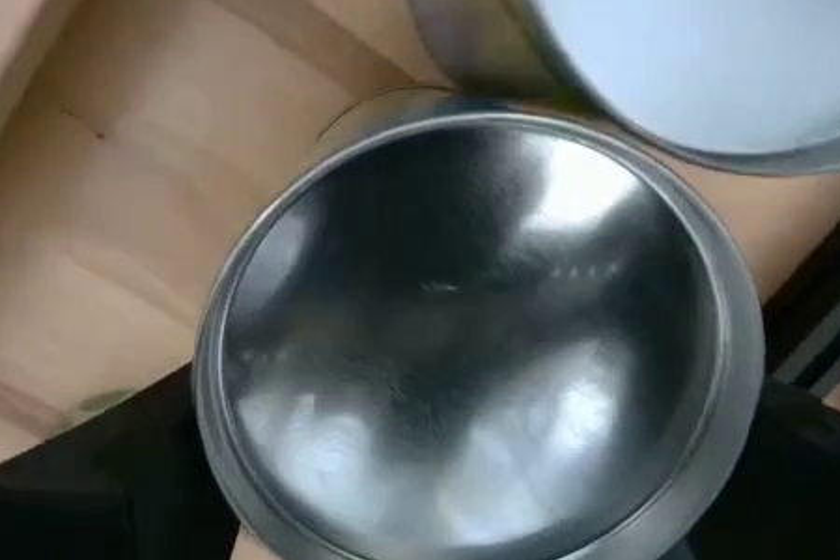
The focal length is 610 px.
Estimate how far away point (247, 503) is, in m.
0.070
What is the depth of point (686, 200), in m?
0.065
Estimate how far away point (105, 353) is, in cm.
17.2
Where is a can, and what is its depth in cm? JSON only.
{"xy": [471, 346], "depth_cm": 6.7}
